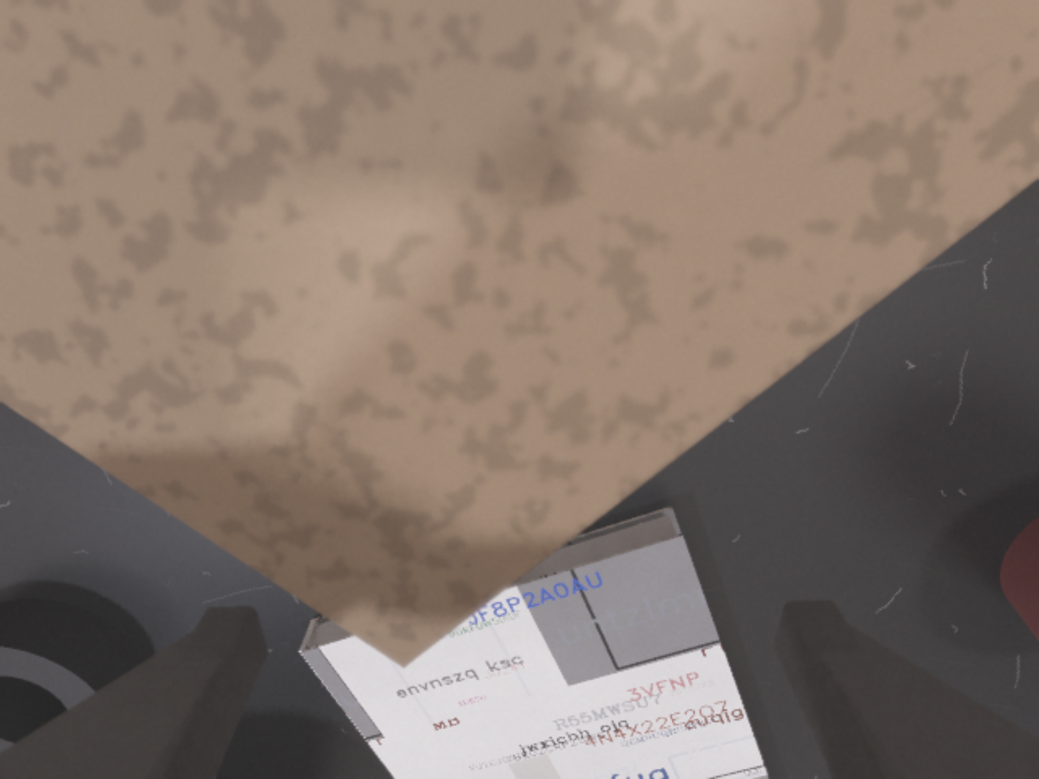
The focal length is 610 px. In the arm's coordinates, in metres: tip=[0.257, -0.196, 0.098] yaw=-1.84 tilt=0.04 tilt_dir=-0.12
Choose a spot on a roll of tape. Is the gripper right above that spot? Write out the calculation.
Roll of tape: pixel (54, 661)
Where the gripper would land: (520, 381)
Offset right in the image ~ -0.140 m
Offset up in the image ~ -0.083 m
Image right, in the arm's axes = (cos(yaw), sin(yaw)) = (cos(-1.84), sin(-1.84)) = (-0.266, -0.964)
Image up, in the arm's axes = (-sin(yaw), cos(yaw)) = (0.964, -0.266)
Move = offset right * image right + offset up * image up = -0.140 * (-0.266, -0.964) + (-0.083) * (0.964, -0.266) = (-0.043, 0.157) m
Goal = tip + move = (0.257, -0.196) + (-0.043, 0.157) = (0.214, -0.039) m
Length of the move = sqrt((-0.043)**2 + 0.157**2) = 0.163 m
Lined up (within 0.02 m)? 0.163 >= 0.02, so no
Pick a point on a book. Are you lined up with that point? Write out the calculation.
Book: pixel (560, 674)
Where the gripper would land: (520, 381)
Offset right in the image ~ 0.013 m
Offset up in the image ~ -0.095 m
Image right, in the arm's axes = (cos(yaw), sin(yaw)) = (cos(-1.84), sin(-1.84)) = (-0.266, -0.964)
Image up, in the arm's axes = (-sin(yaw), cos(yaw)) = (0.964, -0.266)
Move = offset right * image right + offset up * image up = 0.013 * (-0.266, -0.964) + (-0.095) * (0.964, -0.266) = (-0.095, 0.013) m
Goal = tip + move = (0.257, -0.196) + (-0.095, 0.013) = (0.162, -0.183) m
Length of the move = sqrt((-0.095)**2 + 0.013**2) = 0.096 m
Lined up (within 0.02 m)? 0.096 >= 0.02, so no
